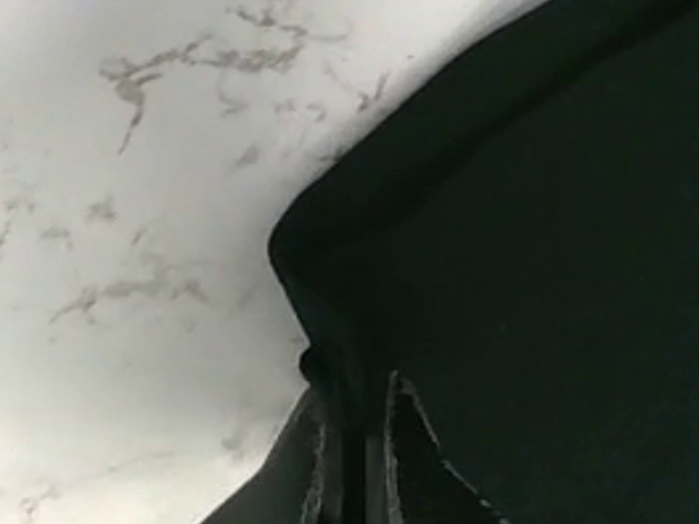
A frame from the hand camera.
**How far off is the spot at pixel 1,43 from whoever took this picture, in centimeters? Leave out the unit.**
11.8

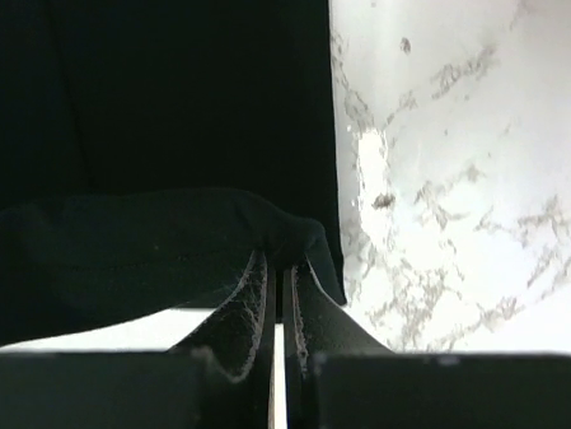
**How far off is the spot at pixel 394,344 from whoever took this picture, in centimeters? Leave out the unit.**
29.8

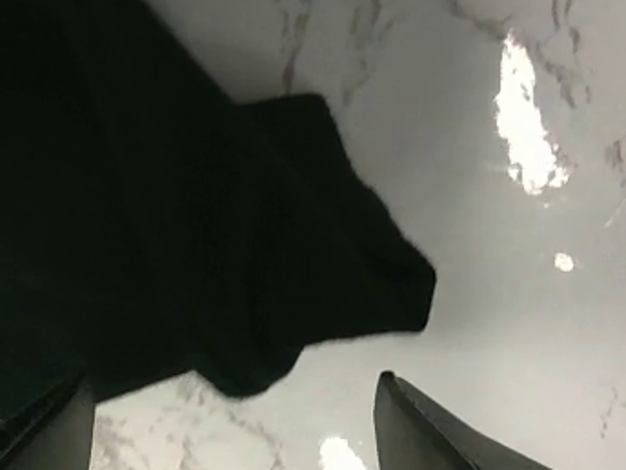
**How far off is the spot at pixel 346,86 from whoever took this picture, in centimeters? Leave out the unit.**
14.0

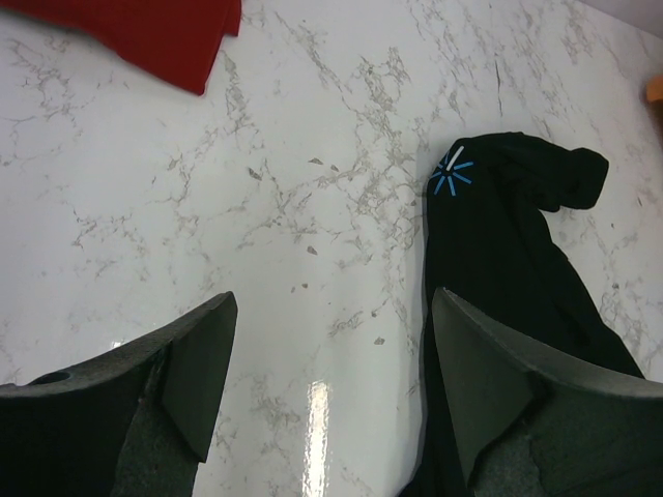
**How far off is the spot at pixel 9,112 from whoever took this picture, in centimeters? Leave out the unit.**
31.6

